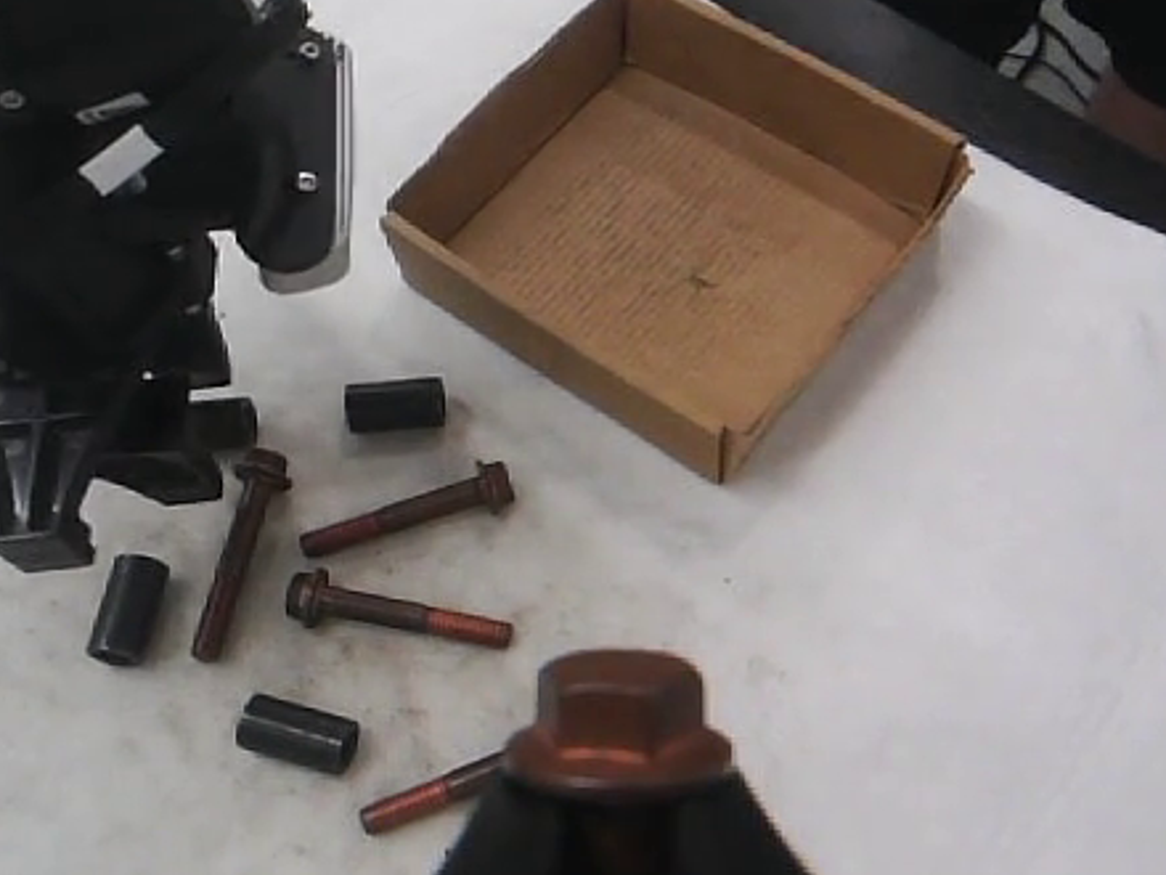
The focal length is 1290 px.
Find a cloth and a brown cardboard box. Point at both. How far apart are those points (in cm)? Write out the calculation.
Cloth: at (1061, 613), depth ≈ 43.8 cm
Brown cardboard box: at (674, 208), depth ≈ 51.4 cm
Difference across the image ≈ 19.9 cm
Depth difference = 51.4 − 43.8 = 7.6 cm
Total distance = √(difference across the image² + depth difference²) = √(19.9² + 7.6²) = 21.3 cm
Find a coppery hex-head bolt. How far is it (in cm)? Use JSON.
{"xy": [314, 600], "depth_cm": 43.2}
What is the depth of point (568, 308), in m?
0.49
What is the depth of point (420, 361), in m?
0.49
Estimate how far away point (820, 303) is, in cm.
49.2
